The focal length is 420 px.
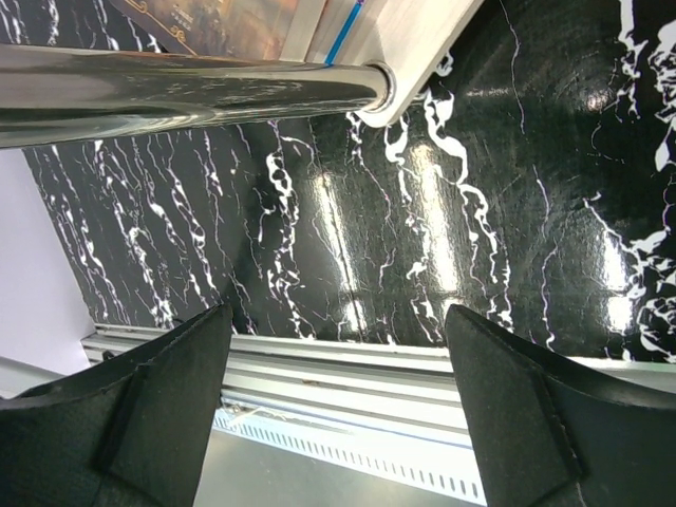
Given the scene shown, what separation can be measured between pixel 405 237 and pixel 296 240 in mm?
121

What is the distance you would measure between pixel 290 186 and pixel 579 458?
0.36m

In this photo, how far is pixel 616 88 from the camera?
24.5 centimetres

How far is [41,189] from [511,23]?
75.3cm

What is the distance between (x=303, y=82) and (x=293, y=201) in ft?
0.72

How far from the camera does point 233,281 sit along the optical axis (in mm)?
498

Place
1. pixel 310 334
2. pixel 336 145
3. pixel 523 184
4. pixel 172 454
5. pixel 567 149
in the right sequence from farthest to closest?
pixel 310 334 > pixel 336 145 > pixel 523 184 > pixel 567 149 > pixel 172 454

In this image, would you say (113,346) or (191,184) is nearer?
(191,184)

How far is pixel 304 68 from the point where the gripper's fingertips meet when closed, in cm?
12.0

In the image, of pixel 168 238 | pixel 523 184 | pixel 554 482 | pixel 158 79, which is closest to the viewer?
pixel 554 482

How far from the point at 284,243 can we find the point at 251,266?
63 millimetres

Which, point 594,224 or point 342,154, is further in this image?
point 342,154

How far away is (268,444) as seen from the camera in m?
0.58

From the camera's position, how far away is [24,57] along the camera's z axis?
0.10 m

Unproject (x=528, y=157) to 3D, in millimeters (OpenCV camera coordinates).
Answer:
(128, -69, 283)

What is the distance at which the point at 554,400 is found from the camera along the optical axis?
0.240ft

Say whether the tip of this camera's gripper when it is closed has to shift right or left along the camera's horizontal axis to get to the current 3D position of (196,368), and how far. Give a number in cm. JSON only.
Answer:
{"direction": "left", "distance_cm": 3.8}

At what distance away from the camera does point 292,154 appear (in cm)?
38.9

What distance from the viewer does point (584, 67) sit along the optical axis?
24.9 centimetres

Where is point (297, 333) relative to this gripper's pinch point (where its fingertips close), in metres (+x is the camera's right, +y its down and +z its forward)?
(-0.049, 0.066, 0.320)

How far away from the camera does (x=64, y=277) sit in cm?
79.9

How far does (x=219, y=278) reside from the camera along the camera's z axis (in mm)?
511

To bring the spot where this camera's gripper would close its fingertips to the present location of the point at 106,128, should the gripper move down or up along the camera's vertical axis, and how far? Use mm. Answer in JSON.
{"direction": "up", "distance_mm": 58}

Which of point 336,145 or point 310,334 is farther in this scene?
point 310,334

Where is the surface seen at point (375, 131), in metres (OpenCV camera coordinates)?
(0.027, -0.103, 0.337)

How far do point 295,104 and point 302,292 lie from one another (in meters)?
0.28

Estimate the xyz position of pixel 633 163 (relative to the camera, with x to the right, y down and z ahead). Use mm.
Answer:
(180, -59, 253)
